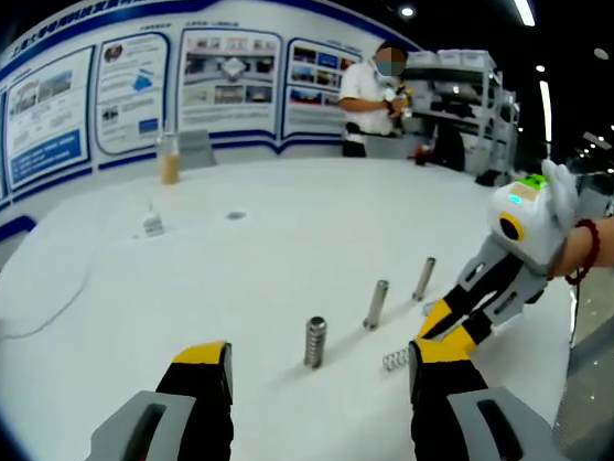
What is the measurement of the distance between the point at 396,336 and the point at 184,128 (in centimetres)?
210.1

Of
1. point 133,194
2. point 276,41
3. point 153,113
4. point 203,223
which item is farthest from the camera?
point 276,41

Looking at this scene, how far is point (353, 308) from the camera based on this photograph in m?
0.252

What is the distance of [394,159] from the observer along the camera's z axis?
1.467m

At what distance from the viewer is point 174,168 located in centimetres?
65.9

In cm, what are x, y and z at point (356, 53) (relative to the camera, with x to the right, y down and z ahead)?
(55.0, -206.6, 210.7)

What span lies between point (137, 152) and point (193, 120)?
567 mm

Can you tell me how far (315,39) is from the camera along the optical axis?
1.818 m

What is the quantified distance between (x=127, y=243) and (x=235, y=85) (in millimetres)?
1922

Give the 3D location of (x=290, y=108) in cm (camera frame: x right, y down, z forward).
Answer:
(-17.2, -120.1, 208.5)

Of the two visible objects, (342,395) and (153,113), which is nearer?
(342,395)

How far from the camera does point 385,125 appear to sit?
1.463m

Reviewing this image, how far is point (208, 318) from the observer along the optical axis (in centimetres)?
22.3

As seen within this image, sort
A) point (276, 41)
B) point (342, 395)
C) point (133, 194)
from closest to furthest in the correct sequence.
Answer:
point (342, 395)
point (133, 194)
point (276, 41)

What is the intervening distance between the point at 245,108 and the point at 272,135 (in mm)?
389

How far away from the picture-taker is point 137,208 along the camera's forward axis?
483mm

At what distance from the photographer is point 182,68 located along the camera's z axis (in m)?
1.402

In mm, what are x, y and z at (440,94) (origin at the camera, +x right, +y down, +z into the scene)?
(2134, -2233, 2871)

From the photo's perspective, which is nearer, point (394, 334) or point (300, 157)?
point (394, 334)

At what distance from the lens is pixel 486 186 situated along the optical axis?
1.070 metres

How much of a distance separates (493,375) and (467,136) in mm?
3344

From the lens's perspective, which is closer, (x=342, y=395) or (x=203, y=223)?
(x=342, y=395)

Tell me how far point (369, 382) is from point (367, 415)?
3.3cm
